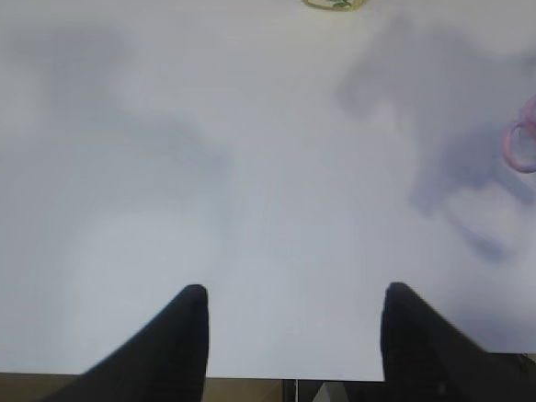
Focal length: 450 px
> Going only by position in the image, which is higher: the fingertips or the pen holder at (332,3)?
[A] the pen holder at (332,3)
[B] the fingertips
[A]
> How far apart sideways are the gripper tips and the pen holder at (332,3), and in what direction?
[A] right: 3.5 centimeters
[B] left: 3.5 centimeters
[A]
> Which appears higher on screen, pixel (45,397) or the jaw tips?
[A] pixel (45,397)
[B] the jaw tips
[B]
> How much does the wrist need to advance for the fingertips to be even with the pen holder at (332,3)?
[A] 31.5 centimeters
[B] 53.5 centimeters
[A]
